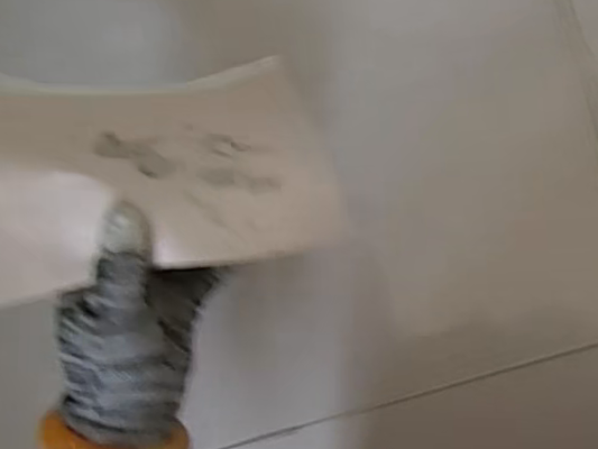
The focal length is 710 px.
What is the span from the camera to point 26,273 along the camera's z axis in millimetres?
352

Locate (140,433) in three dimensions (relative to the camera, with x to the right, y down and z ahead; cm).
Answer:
(-7.6, 10.0, 34.0)

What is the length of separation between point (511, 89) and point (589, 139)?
65 millimetres

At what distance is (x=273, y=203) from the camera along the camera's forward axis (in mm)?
366

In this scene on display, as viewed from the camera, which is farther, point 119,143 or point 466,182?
point 466,182

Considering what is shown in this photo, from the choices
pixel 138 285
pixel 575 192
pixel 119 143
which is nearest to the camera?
pixel 138 285

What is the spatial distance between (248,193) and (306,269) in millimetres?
161

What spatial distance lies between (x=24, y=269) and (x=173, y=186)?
85mm

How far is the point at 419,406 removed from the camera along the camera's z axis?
1.690 ft

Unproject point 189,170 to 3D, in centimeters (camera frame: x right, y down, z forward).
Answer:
(-5.7, -2.8, 36.9)

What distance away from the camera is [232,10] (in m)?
0.484

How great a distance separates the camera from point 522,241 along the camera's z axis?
54.1cm

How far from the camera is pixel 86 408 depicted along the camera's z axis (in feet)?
1.100

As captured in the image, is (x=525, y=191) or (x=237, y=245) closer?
(x=237, y=245)

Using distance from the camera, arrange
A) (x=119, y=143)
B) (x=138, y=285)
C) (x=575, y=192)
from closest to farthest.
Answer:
(x=138, y=285)
(x=119, y=143)
(x=575, y=192)

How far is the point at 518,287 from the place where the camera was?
0.545 m

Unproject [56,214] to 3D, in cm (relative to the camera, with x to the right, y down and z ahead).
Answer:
(-12.5, -0.5, 36.4)

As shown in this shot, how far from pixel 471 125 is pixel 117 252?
0.306 m

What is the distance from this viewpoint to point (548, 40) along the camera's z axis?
19.99 inches

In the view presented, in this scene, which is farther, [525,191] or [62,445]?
[525,191]

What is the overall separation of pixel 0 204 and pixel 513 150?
0.358 meters

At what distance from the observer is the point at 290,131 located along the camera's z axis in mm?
404

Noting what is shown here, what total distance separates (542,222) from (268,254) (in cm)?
26.7
